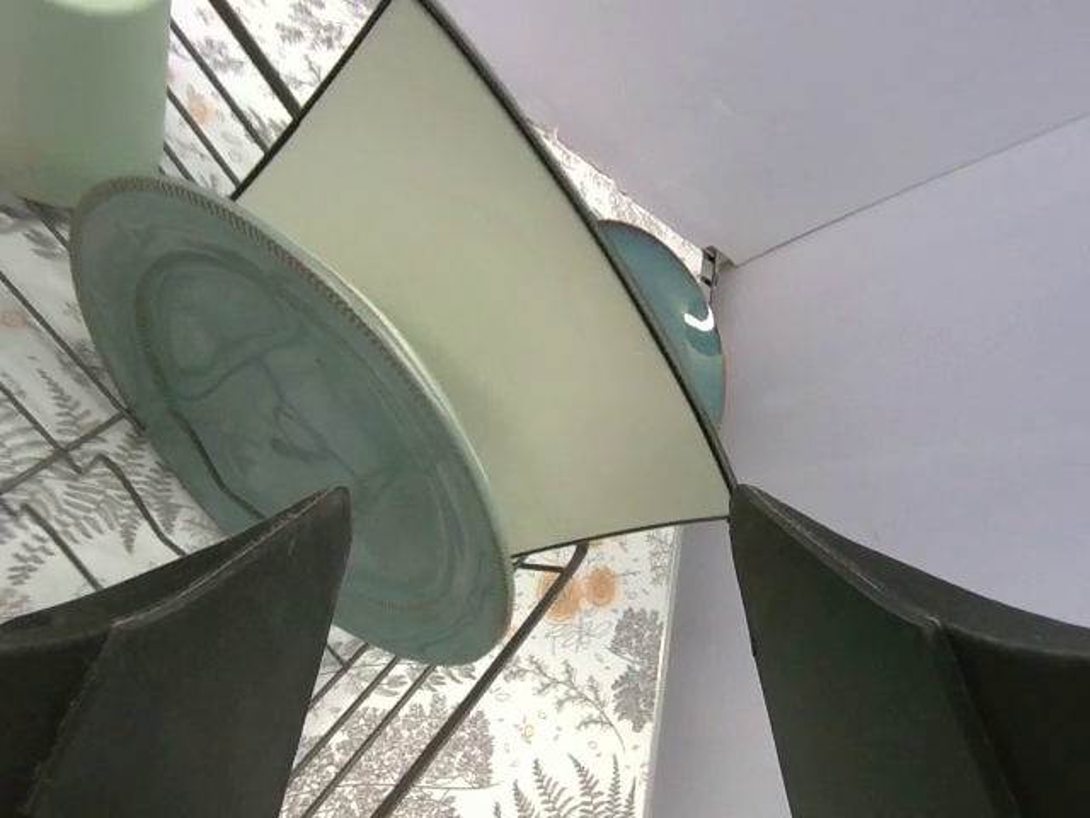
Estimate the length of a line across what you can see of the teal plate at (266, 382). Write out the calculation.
Actual span ≈ 20.5 cm
Edges: (99, 186), (493, 645)
Apparent span = sqrt((493 - 99)^2 + (645 - 186)^2) = 605 px
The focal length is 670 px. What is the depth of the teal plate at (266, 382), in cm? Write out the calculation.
Depth = focal length * actual span / apparent span = 670 * 20.5 / 605 = 22.7 cm
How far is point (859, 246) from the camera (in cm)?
58.8
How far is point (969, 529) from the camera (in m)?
0.436
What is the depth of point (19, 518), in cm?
30.1
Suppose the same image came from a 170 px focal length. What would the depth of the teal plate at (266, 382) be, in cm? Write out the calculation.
Depth = focal length * actual span / apparent span = 170 * 20.5 / 605 = 5.8 cm
